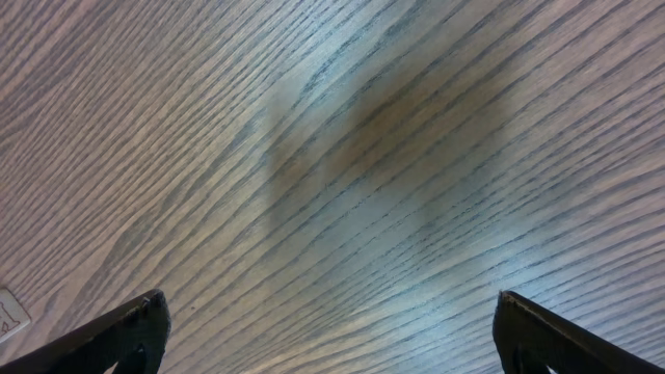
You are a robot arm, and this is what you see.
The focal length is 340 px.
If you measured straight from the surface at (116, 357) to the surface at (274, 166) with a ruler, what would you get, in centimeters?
11.4 cm.
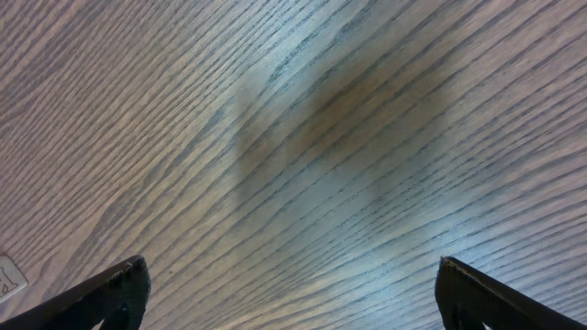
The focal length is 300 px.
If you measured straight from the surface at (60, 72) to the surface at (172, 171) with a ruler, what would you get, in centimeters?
8.9 cm.
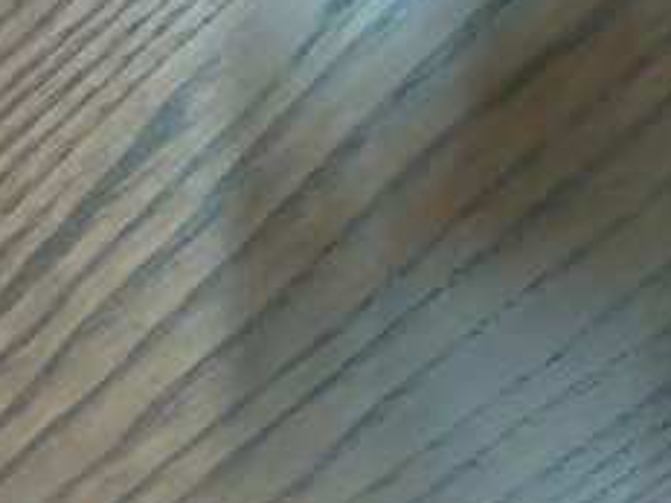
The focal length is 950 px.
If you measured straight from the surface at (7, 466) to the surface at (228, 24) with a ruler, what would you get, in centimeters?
10.7 cm.
